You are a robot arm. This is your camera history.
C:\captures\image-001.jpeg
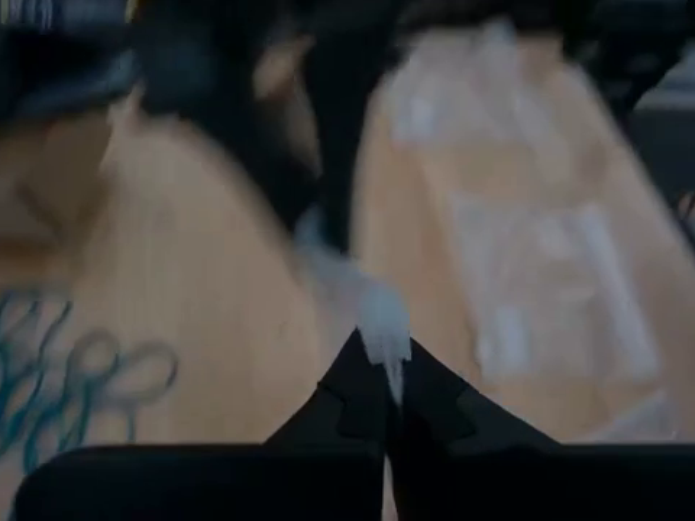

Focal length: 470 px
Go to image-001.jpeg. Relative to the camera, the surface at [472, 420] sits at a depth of 0.064 meters.
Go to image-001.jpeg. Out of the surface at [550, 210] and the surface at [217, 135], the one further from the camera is the surface at [550, 210].
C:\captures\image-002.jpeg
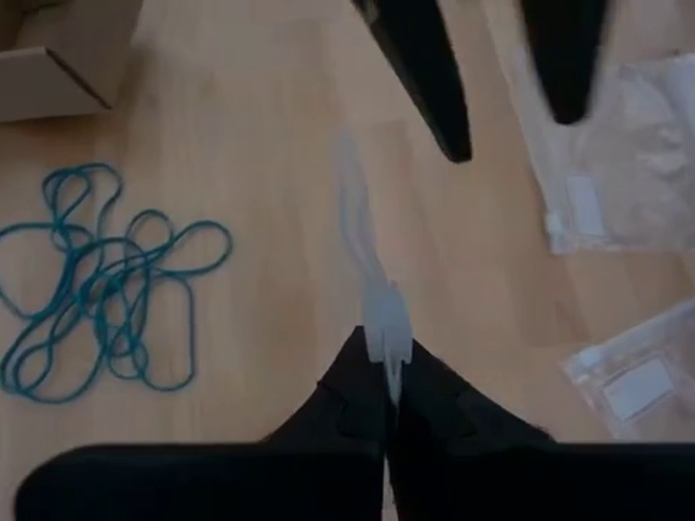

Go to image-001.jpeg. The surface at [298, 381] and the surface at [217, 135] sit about 0.219 meters from each other.
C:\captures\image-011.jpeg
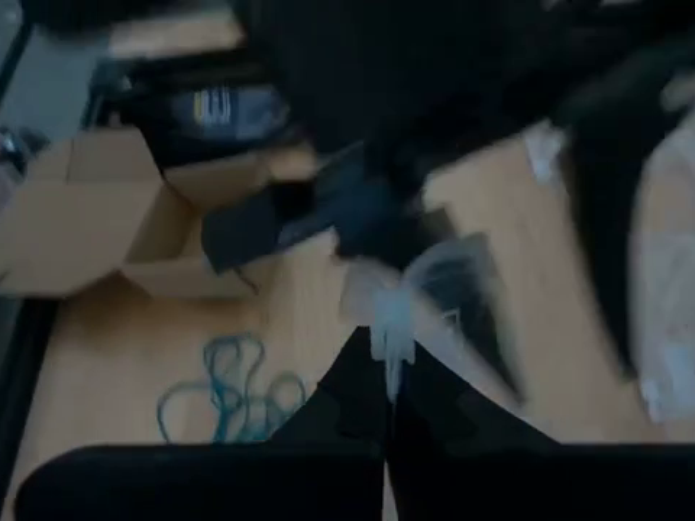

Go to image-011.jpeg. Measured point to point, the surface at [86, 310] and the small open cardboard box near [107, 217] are 0.085 meters apart.
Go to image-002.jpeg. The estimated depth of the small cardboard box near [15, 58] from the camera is 0.249 meters.
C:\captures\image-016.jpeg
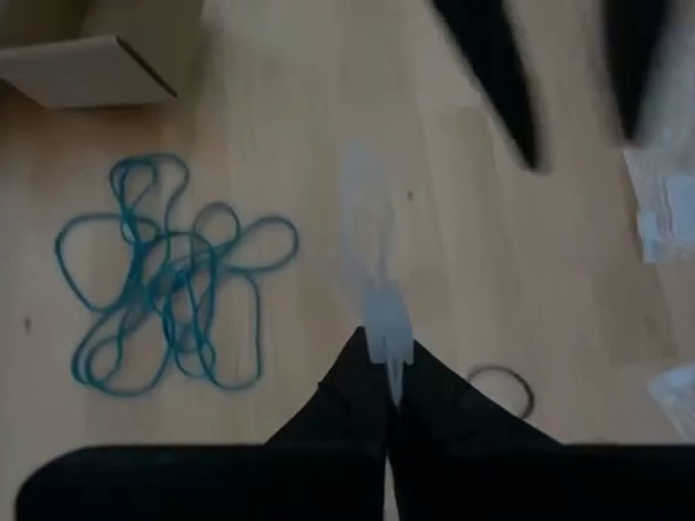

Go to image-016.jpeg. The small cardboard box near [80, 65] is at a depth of 0.257 meters.
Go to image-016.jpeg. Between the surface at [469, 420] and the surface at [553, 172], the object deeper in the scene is the surface at [553, 172].
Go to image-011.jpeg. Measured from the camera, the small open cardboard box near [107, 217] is 0.405 meters away.
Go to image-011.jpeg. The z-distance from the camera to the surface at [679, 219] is 0.418 meters.
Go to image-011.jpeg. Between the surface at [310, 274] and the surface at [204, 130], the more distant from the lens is the surface at [204, 130].
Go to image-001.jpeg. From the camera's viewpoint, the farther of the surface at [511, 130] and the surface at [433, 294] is the surface at [511, 130].
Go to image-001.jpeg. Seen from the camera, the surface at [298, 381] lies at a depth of 0.311 meters.
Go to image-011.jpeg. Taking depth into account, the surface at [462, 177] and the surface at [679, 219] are 0.195 meters apart.
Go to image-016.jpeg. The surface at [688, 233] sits 0.290 meters from the camera.
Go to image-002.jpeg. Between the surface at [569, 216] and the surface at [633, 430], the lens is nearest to the surface at [633, 430].
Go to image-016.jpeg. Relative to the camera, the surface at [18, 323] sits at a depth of 0.275 meters.
